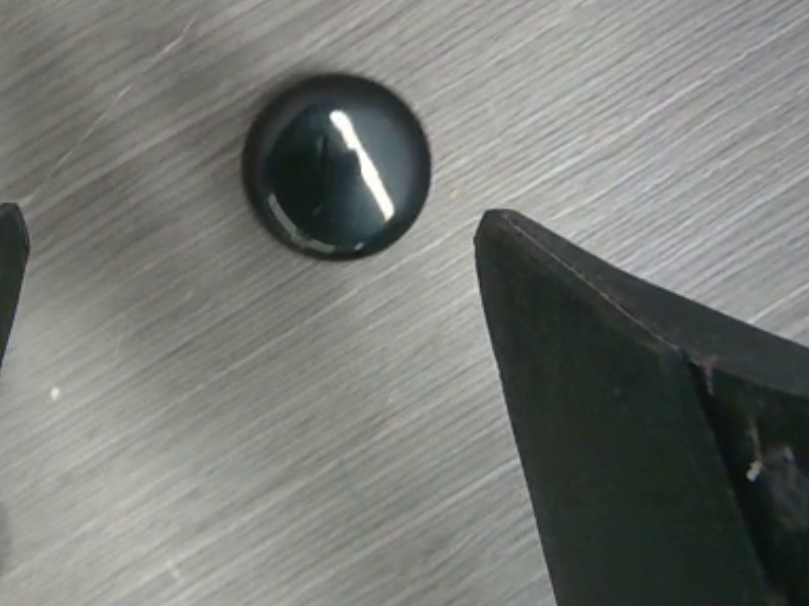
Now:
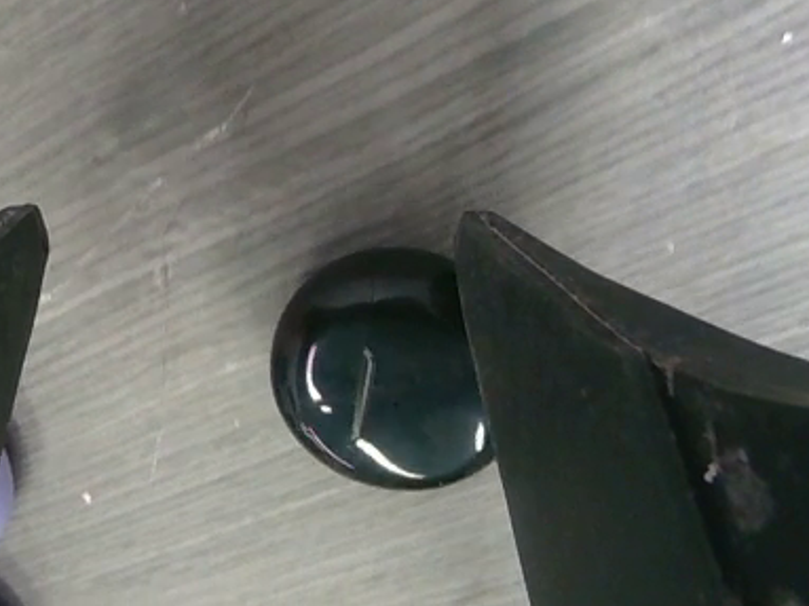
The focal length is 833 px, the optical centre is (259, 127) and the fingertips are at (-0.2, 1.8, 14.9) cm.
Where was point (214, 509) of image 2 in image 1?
[172, 380]
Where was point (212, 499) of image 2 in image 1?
[171, 370]
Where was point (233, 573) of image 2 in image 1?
[188, 442]
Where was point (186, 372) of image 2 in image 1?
[150, 252]
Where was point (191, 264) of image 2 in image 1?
[153, 156]
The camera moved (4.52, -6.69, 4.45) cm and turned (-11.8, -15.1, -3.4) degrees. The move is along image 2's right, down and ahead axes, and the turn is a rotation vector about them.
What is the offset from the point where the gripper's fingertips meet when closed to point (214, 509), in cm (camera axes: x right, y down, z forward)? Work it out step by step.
In image 1: (172, 380)
Lens distortion: small
Corrected for the turn = (172, 380) rotated by (11.8, 15.1, 3.4) degrees = (383, 202)
Parallax in y = 202 - 509 = -307 px
Pixels from centre = 202 - 127 = 75 px
Depth = (focal length × move down - pixels from centre × move ahead) / parallax = (833 × (-6.69) - 75 × 4.45) / (-307) = (-5572.77 - 333.75) / (-307) = -5906.52 / (-307) = 19.2 cm
Right of the camera = (x - centre x) × depth / focal length = (214 - 259) × 19.2 / 833 = -1.0 cm
Down from the camera = (y - centre y) × depth / focal length = (509 - 127) × 19.2 / 833 = 8.8 cm
From the fingertips = (right, down, depth) - fingertips = (-1.0, 8.8, 19.2) - (-0.2, 1.8, 14.9) = (-0.8, 7.0, 4.3) cm
Would closing now pinch that exact spot? no
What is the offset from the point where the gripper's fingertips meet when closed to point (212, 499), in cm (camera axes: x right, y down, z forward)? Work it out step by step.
In image 1: (171, 370)
Lens distortion: small
Corrected for the turn = (171, 370) rotated by (11.8, 15.1, 3.4) degrees = (383, 193)
Parallax in y = 193 - 499 = -306 px
Pixels from centre = 193 - 127 = 66 px
Depth = (focal length × move down - pixels from centre × move ahead) / parallax = (833 × (-6.69) - 66 × 4.45) / (-306) = (-5572.77 - 293.7) / (-306) = -5866.47 / (-306) = 19.2 cm
Right of the camera = (x - centre x) × depth / focal length = (212 - 259) × 19.2 / 833 = -1.1 cm
Down from the camera = (y - centre y) × depth / focal length = (499 - 127) × 19.2 / 833 = 8.6 cm
From the fingertips = (right, down, depth) - fingertips = (-1.1, 8.6, 19.2) - (-0.2, 1.8, 14.9) = (-0.9, 6.8, 4.3) cm
Would closing now pinch that exact spot? no
